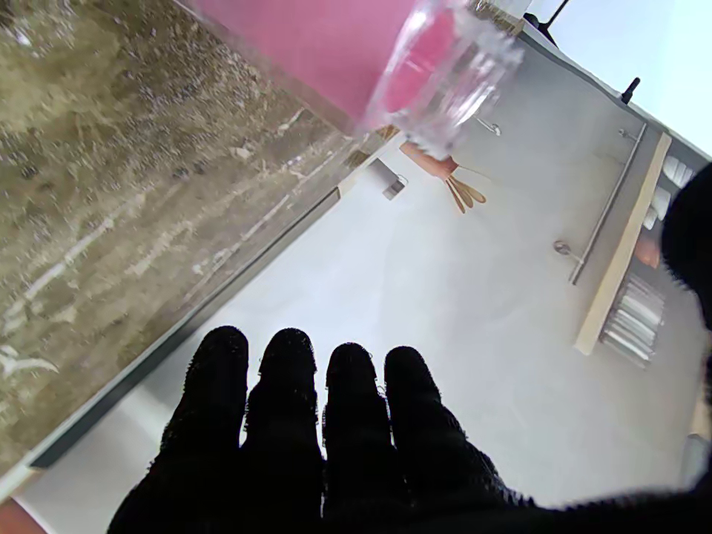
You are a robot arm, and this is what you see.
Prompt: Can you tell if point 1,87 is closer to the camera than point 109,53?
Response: Yep

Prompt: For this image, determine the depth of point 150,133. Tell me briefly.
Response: From the viewpoint of this photo, point 150,133 is 218 mm away.

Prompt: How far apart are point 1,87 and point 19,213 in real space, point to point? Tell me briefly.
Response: Going straight from point 1,87 to point 19,213 covers 62 mm.

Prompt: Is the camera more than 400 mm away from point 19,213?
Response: Nope

